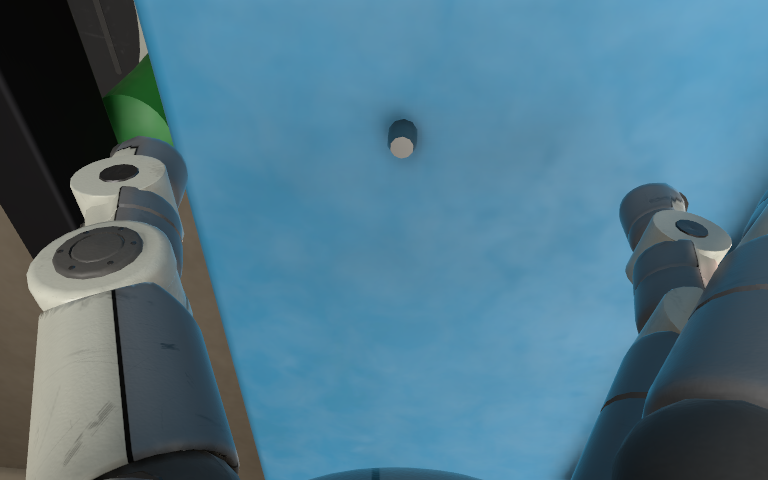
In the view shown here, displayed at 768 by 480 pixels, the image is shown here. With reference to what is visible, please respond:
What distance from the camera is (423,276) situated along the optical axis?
0.965 ft

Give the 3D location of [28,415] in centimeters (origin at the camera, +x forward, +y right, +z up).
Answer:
(199.2, -166.1, -82.0)

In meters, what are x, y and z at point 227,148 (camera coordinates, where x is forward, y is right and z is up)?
(0.244, -0.089, 0.052)

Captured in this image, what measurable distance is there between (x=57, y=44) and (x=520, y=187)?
1.041ft

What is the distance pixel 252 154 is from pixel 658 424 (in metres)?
0.235

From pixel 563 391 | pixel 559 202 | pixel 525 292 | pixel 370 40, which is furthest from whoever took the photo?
pixel 563 391

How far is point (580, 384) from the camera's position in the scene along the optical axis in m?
0.357

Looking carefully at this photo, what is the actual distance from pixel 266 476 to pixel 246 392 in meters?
0.179

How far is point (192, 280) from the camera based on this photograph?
136.8cm

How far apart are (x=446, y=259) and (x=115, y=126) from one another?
0.977ft

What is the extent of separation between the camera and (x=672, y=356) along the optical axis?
0.061 m

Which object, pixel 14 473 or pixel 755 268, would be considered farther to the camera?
pixel 14 473

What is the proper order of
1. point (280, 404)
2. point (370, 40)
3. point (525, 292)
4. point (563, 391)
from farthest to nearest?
point (280, 404)
point (563, 391)
point (525, 292)
point (370, 40)

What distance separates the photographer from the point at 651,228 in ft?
0.428

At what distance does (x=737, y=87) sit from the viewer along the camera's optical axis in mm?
205

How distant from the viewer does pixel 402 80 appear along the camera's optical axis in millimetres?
214

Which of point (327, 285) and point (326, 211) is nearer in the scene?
point (326, 211)

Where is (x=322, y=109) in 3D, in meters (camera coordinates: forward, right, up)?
(0.226, -0.033, 0.069)

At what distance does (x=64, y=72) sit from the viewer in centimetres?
29.4

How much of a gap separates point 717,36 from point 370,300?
0.242 m

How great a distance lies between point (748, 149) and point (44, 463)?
0.301m

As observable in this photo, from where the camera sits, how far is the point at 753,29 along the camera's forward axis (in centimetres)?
19.0

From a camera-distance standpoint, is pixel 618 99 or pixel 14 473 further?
pixel 14 473
